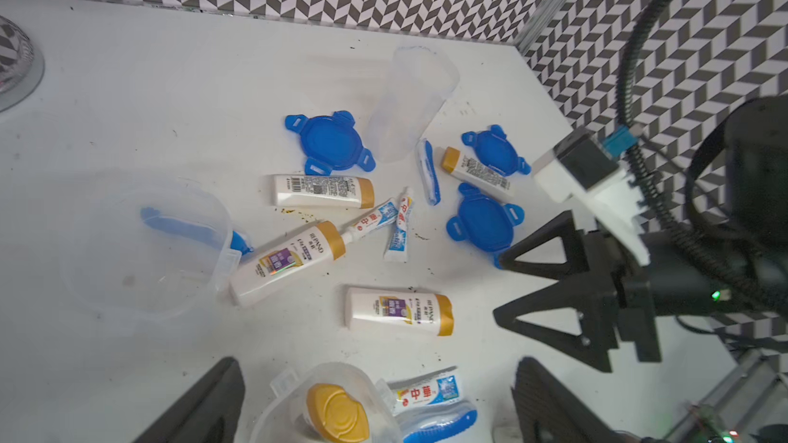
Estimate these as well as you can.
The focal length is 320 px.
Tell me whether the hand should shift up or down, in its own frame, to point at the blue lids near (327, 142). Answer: To aim directly at the blue lids near (327, 142), the end effector must shift, in its own frame, down.
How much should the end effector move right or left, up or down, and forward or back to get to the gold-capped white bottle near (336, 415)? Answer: 1.6 centimeters to the left, 11.0 centimeters down and 4.9 centimeters forward to reach the gold-capped white bottle near (336, 415).
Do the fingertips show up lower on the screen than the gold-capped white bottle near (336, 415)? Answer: No.
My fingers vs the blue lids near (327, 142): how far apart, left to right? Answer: Around 4.6 centimeters to the left.
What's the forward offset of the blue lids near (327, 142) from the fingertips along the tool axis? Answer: Roughly 35.5 centimeters.
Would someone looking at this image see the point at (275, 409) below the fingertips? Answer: Yes.
